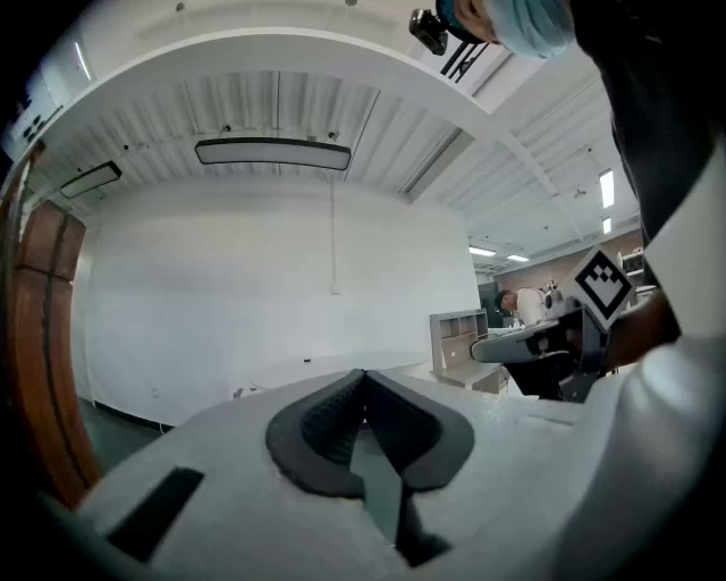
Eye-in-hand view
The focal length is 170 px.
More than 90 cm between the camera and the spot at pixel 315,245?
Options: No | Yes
Yes
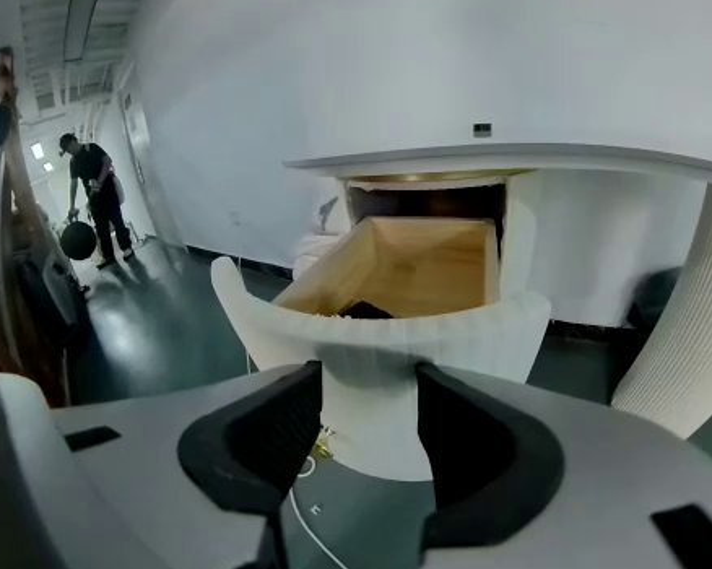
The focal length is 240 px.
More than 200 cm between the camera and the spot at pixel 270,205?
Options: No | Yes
No
